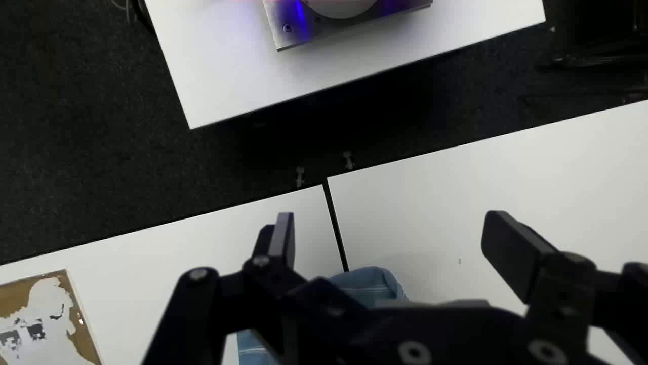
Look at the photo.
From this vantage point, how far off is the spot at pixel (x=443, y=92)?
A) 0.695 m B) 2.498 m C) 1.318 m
C
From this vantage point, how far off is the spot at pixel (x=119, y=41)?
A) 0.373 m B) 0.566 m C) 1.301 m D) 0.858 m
C
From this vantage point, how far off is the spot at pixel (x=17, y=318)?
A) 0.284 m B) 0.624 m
B
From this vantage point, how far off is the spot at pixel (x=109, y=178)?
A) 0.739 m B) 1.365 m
B
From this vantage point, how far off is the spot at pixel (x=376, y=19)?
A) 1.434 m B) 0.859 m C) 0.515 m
C
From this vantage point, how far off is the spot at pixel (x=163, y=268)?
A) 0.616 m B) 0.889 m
A
